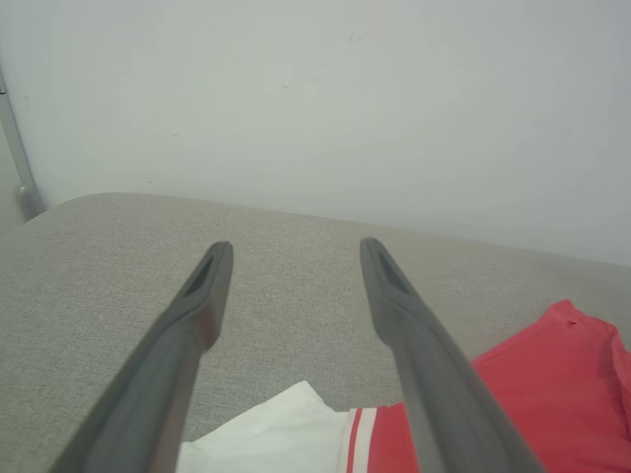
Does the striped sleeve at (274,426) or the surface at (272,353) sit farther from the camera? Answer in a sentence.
As for the striped sleeve at (274,426) and the surface at (272,353), the farther away is the surface at (272,353).
